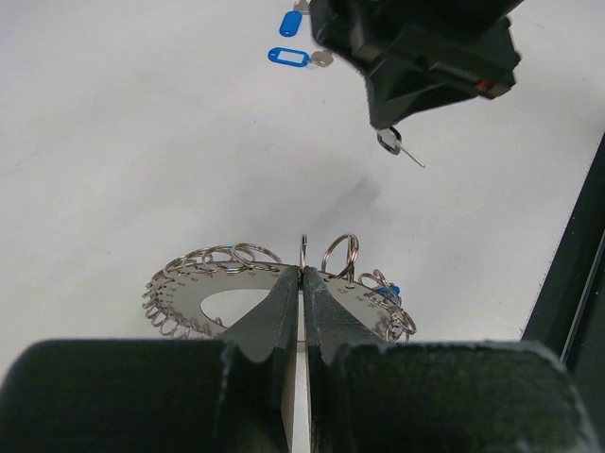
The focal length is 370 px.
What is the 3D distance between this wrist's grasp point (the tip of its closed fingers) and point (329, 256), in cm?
15.5

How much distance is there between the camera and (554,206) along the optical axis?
0.34 metres

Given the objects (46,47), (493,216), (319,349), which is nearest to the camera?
(319,349)

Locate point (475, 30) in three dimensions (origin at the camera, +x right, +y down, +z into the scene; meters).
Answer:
(0.069, -0.081, 0.148)

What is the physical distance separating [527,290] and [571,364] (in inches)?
2.35

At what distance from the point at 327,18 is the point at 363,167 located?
0.21 m

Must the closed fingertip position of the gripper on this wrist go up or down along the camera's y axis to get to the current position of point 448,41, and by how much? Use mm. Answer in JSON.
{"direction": "up", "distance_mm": 90}

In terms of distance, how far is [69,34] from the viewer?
431mm

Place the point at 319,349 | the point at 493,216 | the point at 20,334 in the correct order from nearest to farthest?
the point at 319,349, the point at 20,334, the point at 493,216

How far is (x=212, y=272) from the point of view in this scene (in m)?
0.17

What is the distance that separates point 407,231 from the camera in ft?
1.04

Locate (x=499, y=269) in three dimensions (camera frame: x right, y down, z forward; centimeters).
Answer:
(16.1, 3.1, 30.4)

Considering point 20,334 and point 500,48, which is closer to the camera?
point 500,48

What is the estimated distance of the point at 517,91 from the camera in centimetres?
40.6

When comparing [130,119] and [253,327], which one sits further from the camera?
[130,119]

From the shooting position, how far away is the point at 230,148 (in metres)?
0.36

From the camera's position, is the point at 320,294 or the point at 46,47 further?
the point at 46,47

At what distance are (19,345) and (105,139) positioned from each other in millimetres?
196

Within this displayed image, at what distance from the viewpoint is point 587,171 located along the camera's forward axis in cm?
35.9

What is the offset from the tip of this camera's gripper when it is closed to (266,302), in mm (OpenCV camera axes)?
(-9, 3, -44)

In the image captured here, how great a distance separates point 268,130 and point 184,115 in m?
0.09

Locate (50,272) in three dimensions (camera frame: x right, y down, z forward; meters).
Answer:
(-0.200, 0.031, 0.289)

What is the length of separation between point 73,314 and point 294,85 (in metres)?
0.30

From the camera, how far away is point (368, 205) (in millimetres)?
329

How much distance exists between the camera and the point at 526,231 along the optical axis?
1.056 ft

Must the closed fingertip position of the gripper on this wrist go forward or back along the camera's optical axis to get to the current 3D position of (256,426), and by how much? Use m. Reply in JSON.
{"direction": "back", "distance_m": 0.100}

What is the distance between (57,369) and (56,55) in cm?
50.6
